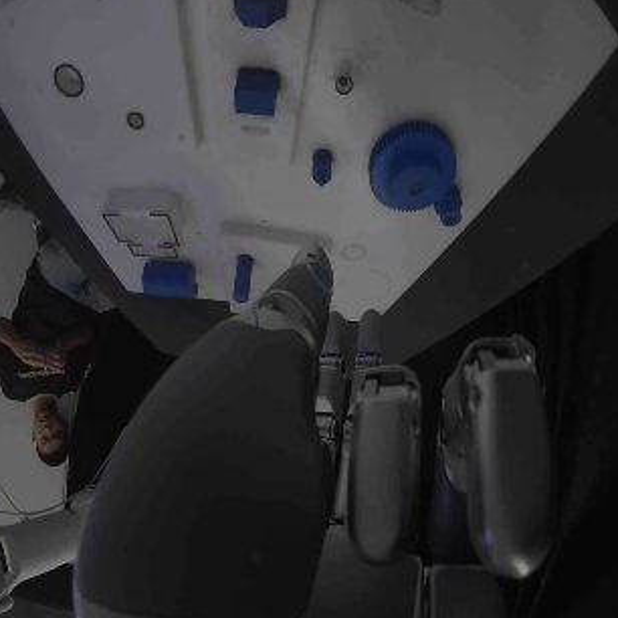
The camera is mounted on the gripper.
How much further from the lens than the point at (x=259, y=110) is the blue disc at (x=410, y=168)? Answer in a sentence.
The range offset of the blue disc at (x=410, y=168) beyond the point at (x=259, y=110) is 1.2 inches.
Checking: how far is the point at (x=481, y=116) from my camera right now? Answer in a sentence.
From the viewpoint of this photo, the point at (x=481, y=116) is 5.7 inches away.
between the point at (x=170, y=223) and the point at (x=154, y=273) which is further from camera
Answer in a sentence.
When the point at (x=170, y=223) and the point at (x=154, y=273) are compared by camera distance, the farther is the point at (x=154, y=273).
Tell me which of the point at (x=184, y=285) and the point at (x=273, y=59) is more distant from the lens. Answer in a sentence.
Of the pair the point at (x=184, y=285) and the point at (x=273, y=59), the one farther out is the point at (x=184, y=285).
I want to know how far the point at (x=59, y=186) is from the camera. Answer in a sentence.
The camera sees the point at (x=59, y=186) at a depth of 7.2 inches.
